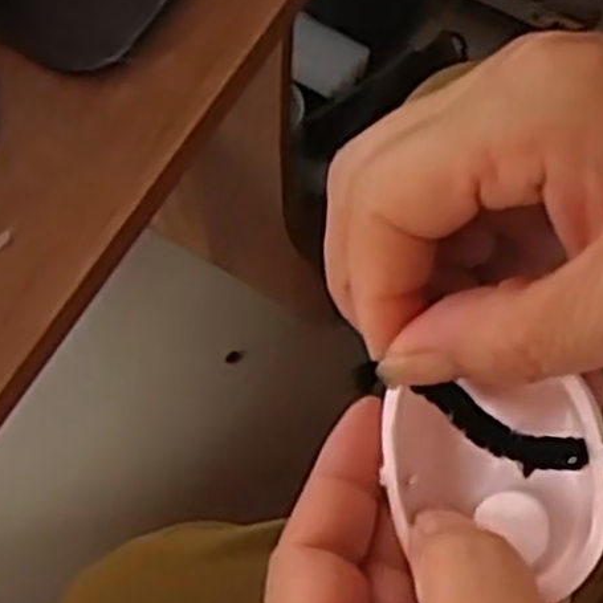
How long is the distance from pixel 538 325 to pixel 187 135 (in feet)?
0.355

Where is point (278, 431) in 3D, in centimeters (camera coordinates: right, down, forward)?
(-2.3, 13.1, 99.9)

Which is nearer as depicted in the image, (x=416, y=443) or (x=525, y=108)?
(x=525, y=108)

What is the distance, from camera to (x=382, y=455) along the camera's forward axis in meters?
0.231

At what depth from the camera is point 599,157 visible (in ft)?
0.596

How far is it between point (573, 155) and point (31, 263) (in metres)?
0.132

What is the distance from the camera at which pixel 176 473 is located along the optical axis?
974 millimetres

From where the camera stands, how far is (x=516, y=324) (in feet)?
0.645

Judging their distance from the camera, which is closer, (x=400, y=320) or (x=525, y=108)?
(x=525, y=108)

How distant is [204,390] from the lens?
976 millimetres

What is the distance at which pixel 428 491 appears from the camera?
0.761ft

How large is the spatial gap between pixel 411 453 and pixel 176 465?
0.766 metres

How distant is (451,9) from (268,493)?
550 mm

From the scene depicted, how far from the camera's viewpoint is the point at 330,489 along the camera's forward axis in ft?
0.739

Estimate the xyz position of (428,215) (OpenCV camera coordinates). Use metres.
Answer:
(0.025, -0.017, 0.198)

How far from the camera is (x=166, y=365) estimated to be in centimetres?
96.6

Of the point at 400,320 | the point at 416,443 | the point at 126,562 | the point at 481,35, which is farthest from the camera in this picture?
the point at 481,35

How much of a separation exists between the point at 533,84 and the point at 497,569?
9.3cm

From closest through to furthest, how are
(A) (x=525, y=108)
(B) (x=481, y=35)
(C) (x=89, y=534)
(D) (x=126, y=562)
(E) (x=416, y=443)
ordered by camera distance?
(A) (x=525, y=108) < (E) (x=416, y=443) < (D) (x=126, y=562) < (C) (x=89, y=534) < (B) (x=481, y=35)

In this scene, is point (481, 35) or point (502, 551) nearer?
point (502, 551)

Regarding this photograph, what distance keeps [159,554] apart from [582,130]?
1.127ft

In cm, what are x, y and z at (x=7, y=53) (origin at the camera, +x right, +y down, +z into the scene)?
(-7.9, -6.6, 26.2)

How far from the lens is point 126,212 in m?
0.249
